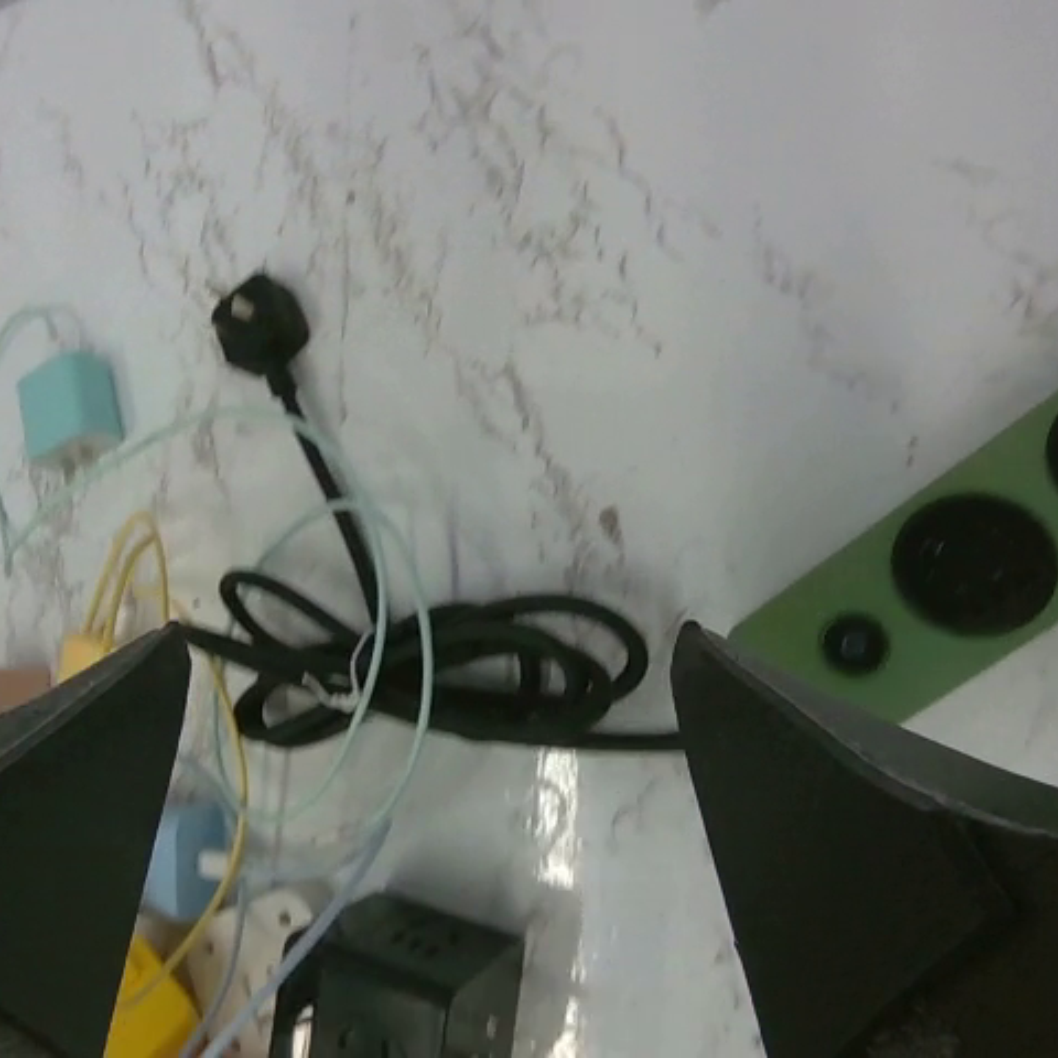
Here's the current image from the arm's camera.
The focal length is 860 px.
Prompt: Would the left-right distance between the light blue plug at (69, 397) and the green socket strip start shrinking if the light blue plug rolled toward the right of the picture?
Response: yes

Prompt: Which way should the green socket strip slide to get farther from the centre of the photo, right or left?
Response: right

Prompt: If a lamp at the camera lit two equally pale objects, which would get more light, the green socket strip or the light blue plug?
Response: the green socket strip

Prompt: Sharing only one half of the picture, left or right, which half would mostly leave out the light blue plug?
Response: right

